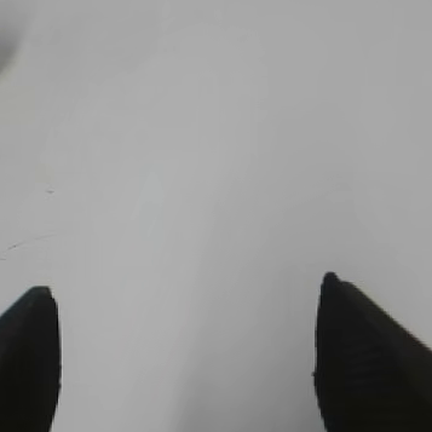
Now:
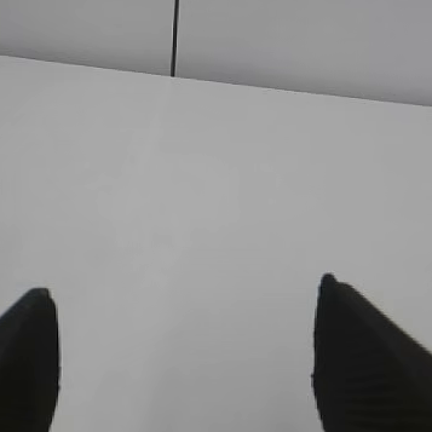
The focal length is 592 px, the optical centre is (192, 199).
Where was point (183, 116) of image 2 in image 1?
out of view
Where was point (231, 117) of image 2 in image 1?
out of view
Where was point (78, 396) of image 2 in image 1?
[143, 131]
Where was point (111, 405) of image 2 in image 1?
[168, 136]
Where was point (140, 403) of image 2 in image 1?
[189, 133]
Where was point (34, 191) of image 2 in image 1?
out of view
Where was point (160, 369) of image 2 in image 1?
[201, 112]
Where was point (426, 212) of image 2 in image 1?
out of view
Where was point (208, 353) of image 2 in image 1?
[237, 100]
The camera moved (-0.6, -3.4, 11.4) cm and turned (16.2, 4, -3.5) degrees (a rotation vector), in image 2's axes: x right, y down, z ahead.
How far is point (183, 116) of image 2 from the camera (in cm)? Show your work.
Match in image 1: out of view, so can't triangulate
Depth by eye: about 54.2 cm
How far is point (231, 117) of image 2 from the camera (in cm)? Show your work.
Match in image 1: out of view, so can't triangulate
Depth by eye: about 54.5 cm
